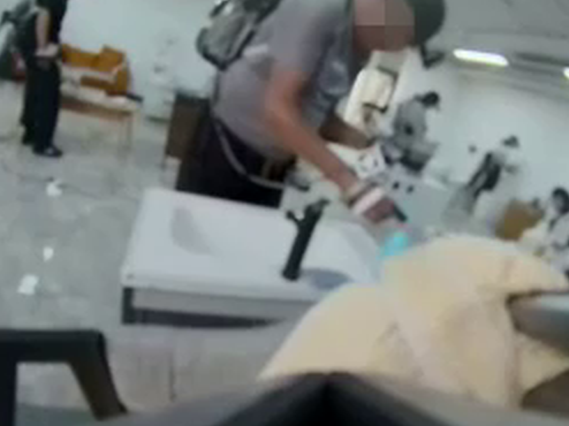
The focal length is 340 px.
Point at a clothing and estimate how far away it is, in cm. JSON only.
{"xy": [307, 35], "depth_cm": 86.2}
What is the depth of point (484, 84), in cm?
546.5
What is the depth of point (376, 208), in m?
0.835
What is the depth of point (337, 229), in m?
1.123
